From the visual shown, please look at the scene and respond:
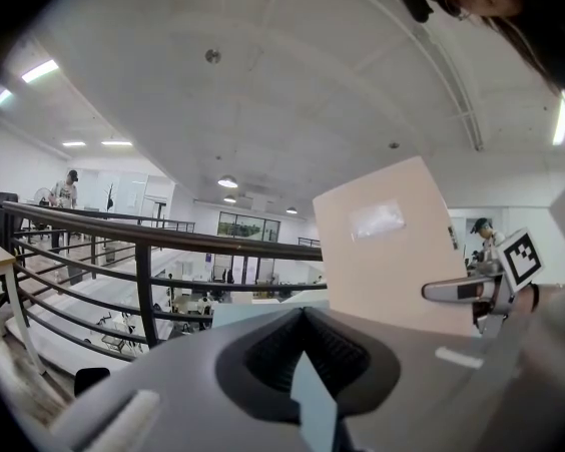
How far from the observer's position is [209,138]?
3.264 meters

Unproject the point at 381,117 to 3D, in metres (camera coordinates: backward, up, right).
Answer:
(-2.159, 2.069, 1.777)

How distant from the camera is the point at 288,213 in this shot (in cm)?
693.8

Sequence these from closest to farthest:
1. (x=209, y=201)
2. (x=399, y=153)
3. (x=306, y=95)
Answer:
(x=306, y=95) < (x=399, y=153) < (x=209, y=201)

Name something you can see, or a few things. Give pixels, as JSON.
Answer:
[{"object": "folder", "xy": [391, 242]}]

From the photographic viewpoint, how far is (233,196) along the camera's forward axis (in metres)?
5.946

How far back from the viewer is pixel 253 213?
6.789m

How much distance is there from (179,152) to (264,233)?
178.86 inches

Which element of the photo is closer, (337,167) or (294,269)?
(337,167)

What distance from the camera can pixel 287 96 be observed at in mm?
2213

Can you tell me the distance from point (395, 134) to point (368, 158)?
99.7 cm

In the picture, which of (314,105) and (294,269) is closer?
(314,105)

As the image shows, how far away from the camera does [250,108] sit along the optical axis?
250.9 centimetres

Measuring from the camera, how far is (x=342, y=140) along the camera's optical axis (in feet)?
9.958

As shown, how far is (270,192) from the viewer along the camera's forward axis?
6.088 m

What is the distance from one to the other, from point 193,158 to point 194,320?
4477 mm

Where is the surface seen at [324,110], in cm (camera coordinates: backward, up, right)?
(-239.0, 216.1, 72.2)

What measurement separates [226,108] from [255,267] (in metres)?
6.200
